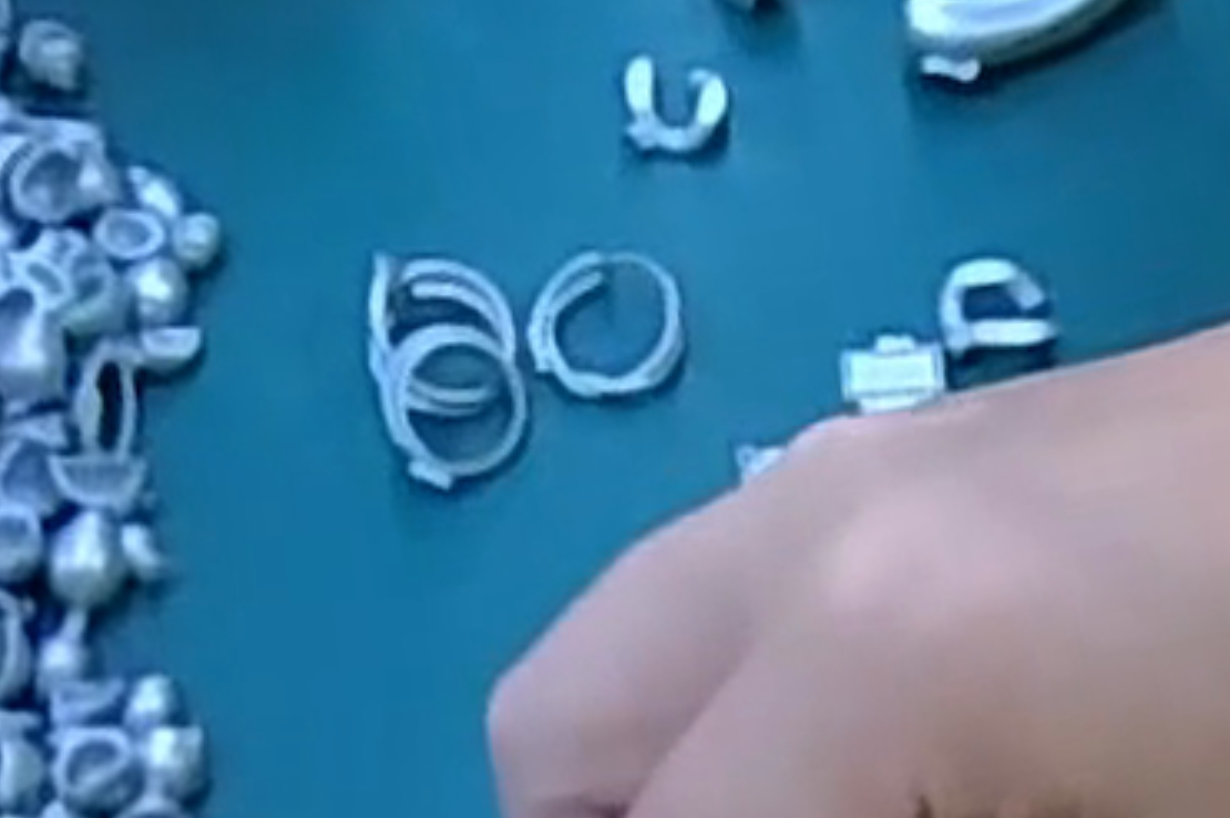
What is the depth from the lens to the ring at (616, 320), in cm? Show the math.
Edges: (524, 329), (686, 329)
Physical size parallel to the image plane: about 2.3 cm
Size in the image = 686 - 524 = 162 px
Focal length: about 2580 px
Depth = focal length * physical size / size in the image = 2580 * 2.3 / 162 = 36.6 cm
